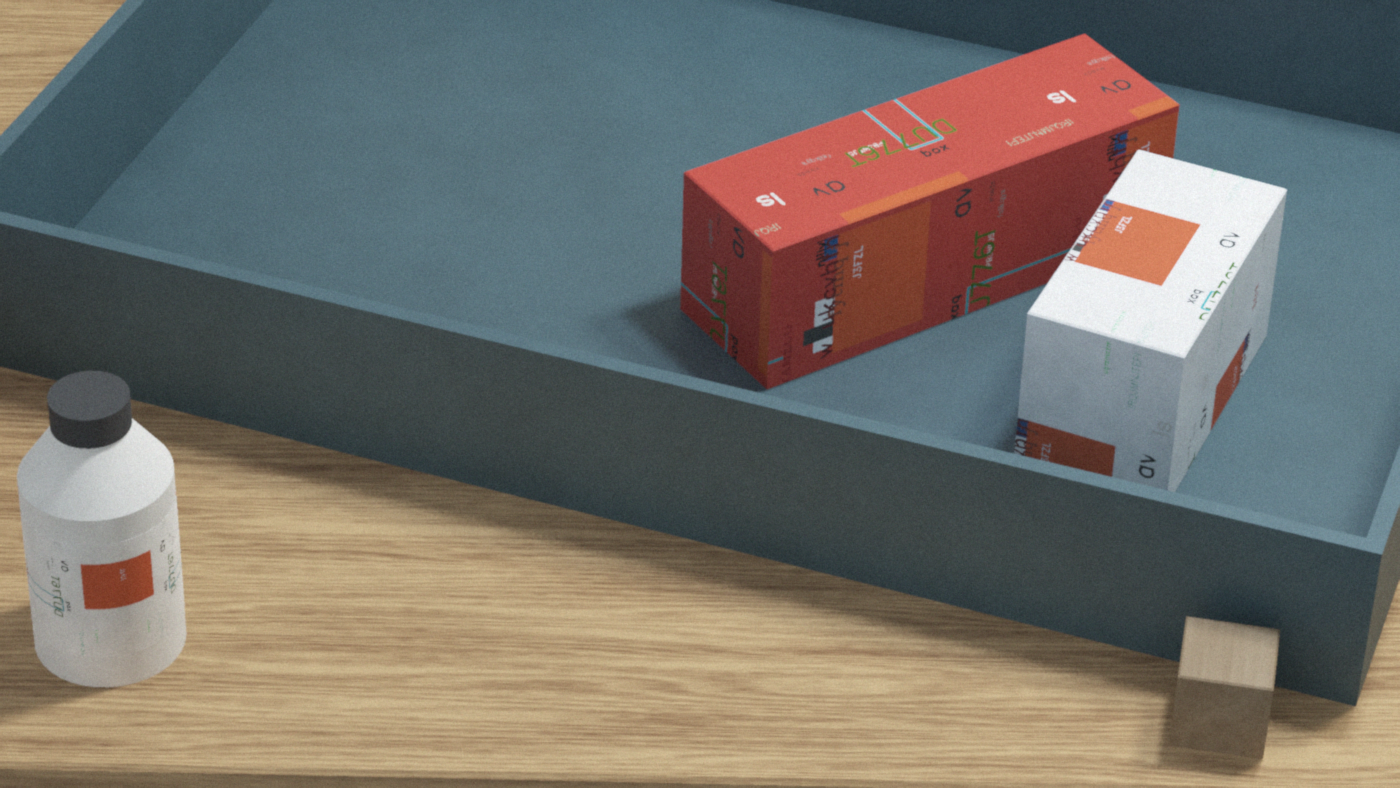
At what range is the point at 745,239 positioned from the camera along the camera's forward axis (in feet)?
5.176

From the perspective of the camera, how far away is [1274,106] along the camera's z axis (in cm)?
178.6

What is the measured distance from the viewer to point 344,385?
1.548 meters

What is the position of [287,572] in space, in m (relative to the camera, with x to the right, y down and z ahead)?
(-0.162, 0.070, 1.509)

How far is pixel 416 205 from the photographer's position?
1.706 m

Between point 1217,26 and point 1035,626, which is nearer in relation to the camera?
point 1035,626

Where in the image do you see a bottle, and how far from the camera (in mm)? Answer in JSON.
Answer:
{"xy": [101, 538], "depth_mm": 1409}

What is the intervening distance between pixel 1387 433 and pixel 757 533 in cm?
27.5

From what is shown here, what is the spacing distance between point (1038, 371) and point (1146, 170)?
0.119m

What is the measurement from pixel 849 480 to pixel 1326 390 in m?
0.245

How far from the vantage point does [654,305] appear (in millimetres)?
1651

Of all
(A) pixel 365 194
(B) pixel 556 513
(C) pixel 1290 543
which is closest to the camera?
(C) pixel 1290 543

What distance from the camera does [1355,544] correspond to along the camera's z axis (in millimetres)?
1420

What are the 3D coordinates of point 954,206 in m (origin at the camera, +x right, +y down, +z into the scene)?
(0.106, -0.078, 1.609)

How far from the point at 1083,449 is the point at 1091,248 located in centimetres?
8.2

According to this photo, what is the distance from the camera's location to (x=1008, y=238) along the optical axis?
1.639m

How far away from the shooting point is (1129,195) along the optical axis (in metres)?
1.589

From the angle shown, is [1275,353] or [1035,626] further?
[1275,353]
